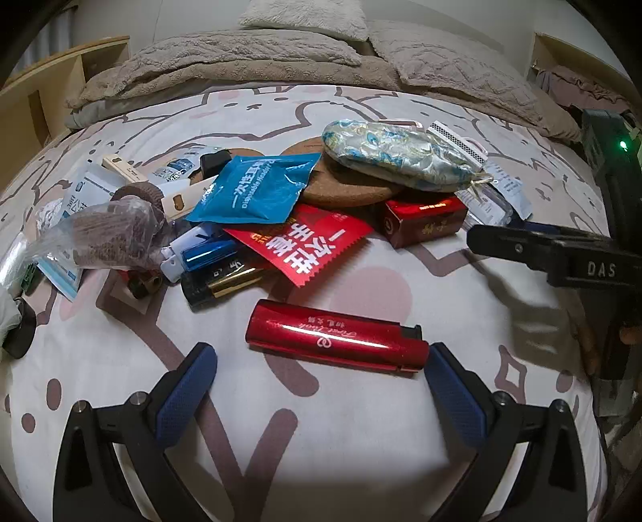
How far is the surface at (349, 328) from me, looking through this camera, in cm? 10.0cm
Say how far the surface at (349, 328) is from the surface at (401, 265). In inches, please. 2.2in
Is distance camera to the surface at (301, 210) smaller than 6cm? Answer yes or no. No
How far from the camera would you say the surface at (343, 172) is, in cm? 13.9cm
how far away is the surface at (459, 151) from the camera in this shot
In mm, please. 180mm
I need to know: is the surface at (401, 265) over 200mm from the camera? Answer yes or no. No
